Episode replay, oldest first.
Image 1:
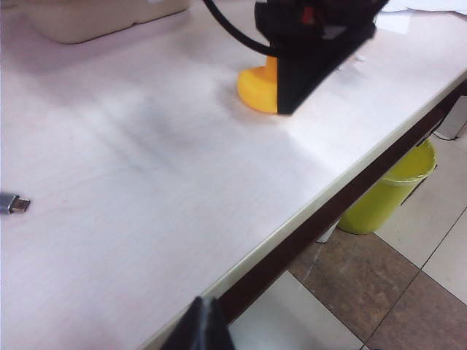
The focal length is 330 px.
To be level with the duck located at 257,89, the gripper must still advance 17.9 cm.
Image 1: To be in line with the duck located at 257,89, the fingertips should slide 2.0 cm to the right.
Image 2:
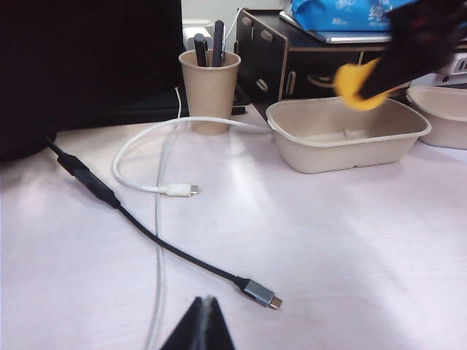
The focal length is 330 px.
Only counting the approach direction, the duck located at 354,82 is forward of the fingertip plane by 25.9 cm.
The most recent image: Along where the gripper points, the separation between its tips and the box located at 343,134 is 35.9 cm.
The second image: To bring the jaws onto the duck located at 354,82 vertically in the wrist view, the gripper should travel 0.4 cm up.
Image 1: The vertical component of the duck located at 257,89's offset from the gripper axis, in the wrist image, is 1.7 cm up.
